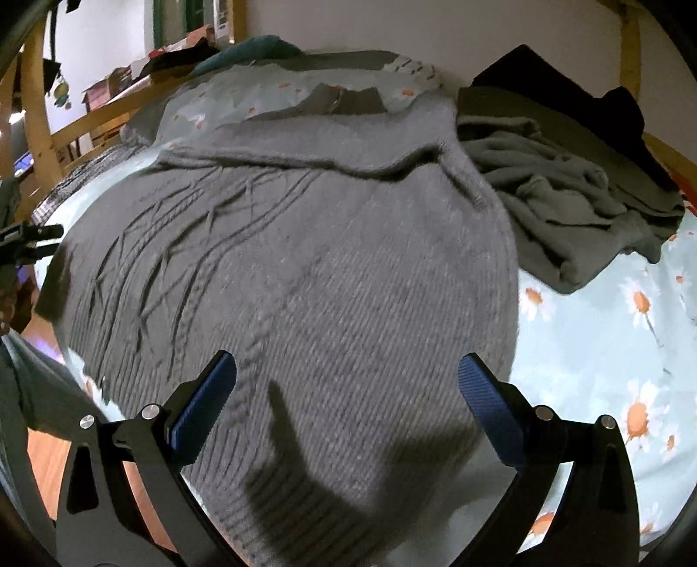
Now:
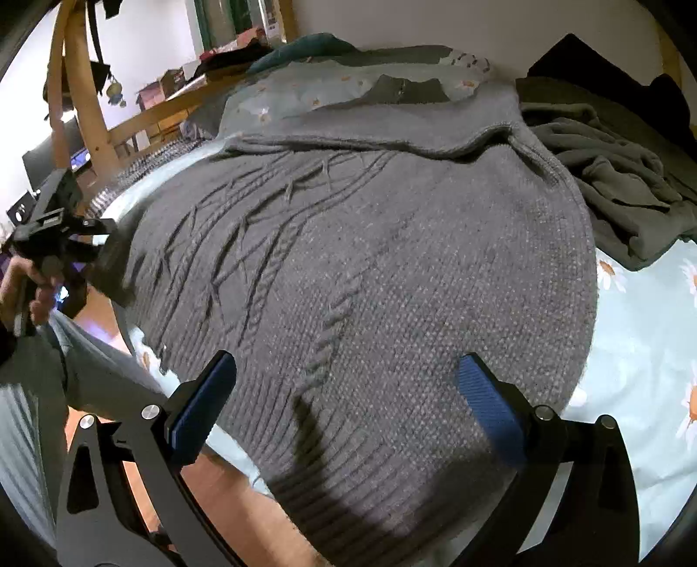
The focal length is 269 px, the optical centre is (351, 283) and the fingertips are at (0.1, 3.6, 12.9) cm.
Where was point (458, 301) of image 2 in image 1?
[367, 344]
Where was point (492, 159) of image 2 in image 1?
[419, 180]
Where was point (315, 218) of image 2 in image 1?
[231, 252]
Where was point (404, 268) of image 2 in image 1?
[314, 309]
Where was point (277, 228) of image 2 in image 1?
[195, 263]
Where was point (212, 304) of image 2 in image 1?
[142, 337]
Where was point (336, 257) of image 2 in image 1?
[248, 297]
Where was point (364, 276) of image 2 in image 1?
[275, 318]
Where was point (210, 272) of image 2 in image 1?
[137, 304]
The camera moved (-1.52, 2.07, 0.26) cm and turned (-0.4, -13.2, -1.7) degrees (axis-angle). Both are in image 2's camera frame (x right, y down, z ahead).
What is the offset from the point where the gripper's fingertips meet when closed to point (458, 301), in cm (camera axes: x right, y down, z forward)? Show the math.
In image 1: (367, 344)
Lens distortion: small
With the camera's turn undone = (367, 344) rotated by (0.4, 13.2, 1.7) degrees = (429, 346)
Shift in y = 346 - 301 = 45 px
Pixels from centre = 346 - 283 = 63 px
Depth = (focal length · move down - pixels from centre · move ahead) / shift = (269 · 2.07 - 63 · 0.26) / 45 = (556.83 - 16.38) / 45 = 540.45 / 45 = 12.0 cm
Right of the camera ≈ 5.1 cm
Down from the camera ≈ 0.8 cm
Offset = (right, down, depth) - fingertips = (5.1, 0.8, 12.0) - (0.1, 3.6, 12.9) = (5.0, -2.8, -0.9) cm
If I closed now, would that point be between the fingertips? no
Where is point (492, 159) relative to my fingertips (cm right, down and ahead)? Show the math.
In image 1: (419, 180)
Lens distortion: too large to triangulate
Depth by eye ≈ 19.5 cm
Right of the camera ≈ 12.4 cm
Down from the camera ≈ -11.0 cm
Offset = (right, down, depth) - fingertips = (12.4, -11.0, 19.5) - (0.1, 3.6, 12.9) = (12.3, -14.6, 6.6) cm
If I closed now, would that point be between the fingertips? no
